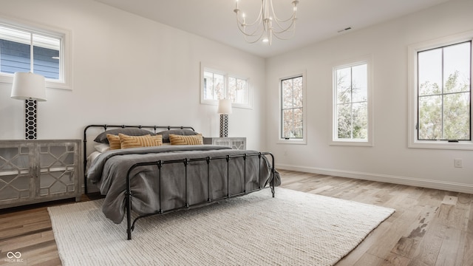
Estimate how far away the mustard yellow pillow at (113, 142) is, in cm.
309.6
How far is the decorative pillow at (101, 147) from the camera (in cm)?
315.0
